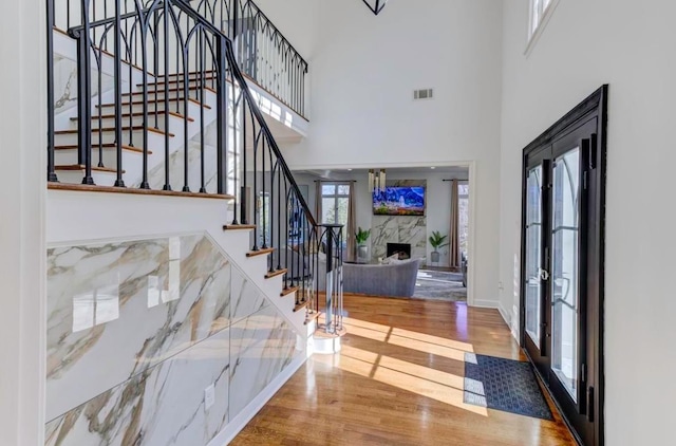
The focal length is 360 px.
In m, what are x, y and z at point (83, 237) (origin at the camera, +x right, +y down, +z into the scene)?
(-0.91, 0.05, 1.29)

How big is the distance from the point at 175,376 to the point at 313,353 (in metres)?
1.85

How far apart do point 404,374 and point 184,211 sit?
232 cm

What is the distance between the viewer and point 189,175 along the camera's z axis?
8.22 ft

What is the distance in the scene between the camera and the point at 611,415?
1832mm

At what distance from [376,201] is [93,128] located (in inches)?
329

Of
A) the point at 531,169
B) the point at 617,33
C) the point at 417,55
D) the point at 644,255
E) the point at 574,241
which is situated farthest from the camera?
the point at 417,55

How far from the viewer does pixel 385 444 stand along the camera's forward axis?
2186 millimetres

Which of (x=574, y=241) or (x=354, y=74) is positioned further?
(x=354, y=74)

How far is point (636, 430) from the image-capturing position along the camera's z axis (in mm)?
1590

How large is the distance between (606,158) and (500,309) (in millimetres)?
3630

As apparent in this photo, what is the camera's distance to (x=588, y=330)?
81.7 inches

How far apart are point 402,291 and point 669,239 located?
15.0ft

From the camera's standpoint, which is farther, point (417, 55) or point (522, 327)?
point (417, 55)

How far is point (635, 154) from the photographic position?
5.43 feet

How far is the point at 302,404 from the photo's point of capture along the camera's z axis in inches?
103

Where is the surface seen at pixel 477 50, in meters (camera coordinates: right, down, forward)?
(2.08, -2.56, 5.33)

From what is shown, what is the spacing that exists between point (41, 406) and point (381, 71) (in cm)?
592

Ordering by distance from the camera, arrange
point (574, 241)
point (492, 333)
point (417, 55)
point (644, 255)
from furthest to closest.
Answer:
point (417, 55), point (492, 333), point (574, 241), point (644, 255)

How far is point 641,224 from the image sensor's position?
1585mm

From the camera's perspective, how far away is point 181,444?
1800mm

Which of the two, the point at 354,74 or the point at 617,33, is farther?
the point at 354,74

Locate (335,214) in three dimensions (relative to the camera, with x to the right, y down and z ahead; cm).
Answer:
(-8, -27, 1062)
